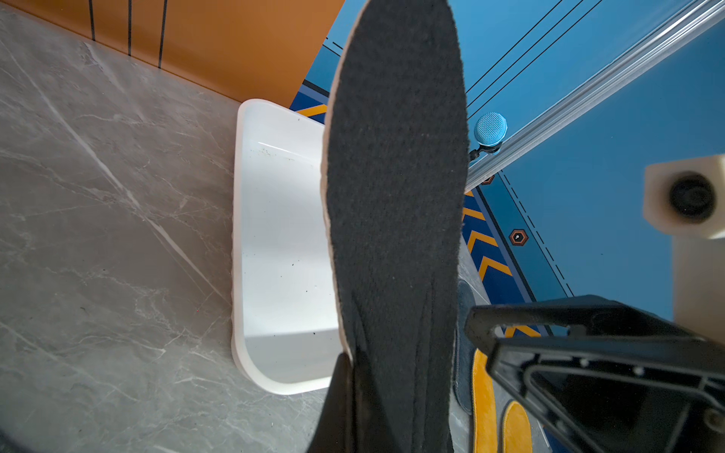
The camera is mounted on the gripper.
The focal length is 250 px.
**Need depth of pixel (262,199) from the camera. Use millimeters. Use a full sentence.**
Pixel (262,199) is at a depth of 364 mm.

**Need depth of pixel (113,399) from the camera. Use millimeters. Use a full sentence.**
Pixel (113,399) is at a depth of 201 mm.

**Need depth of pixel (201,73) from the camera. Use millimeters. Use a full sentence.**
Pixel (201,73) is at a depth of 408 mm.

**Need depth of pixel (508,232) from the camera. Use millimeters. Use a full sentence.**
Pixel (508,232) is at a depth of 706 mm.

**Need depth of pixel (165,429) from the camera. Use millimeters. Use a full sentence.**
Pixel (165,429) is at a depth of 210 mm.

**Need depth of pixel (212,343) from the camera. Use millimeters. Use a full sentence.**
Pixel (212,343) is at a depth of 256 mm.

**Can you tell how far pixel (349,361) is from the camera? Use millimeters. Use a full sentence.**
The estimated depth of pixel (349,361) from the camera is 87 mm.

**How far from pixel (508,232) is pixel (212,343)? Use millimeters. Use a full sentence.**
The real-world distance between pixel (212,343) and pixel (508,232) is approximately 733 mm.

